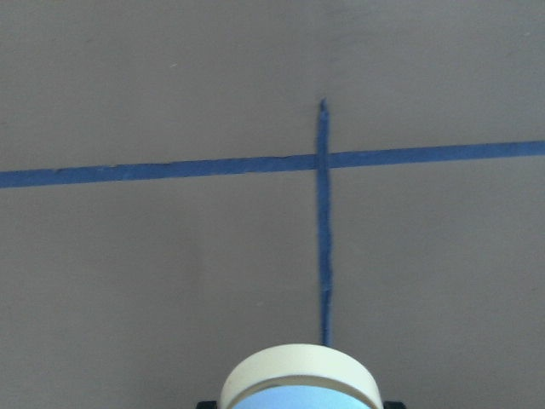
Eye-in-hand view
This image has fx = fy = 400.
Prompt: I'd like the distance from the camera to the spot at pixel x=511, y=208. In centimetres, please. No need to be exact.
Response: 29 cm

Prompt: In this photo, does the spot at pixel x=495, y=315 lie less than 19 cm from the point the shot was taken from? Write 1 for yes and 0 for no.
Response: 0

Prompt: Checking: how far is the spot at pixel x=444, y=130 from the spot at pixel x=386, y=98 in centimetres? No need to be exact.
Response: 5 cm

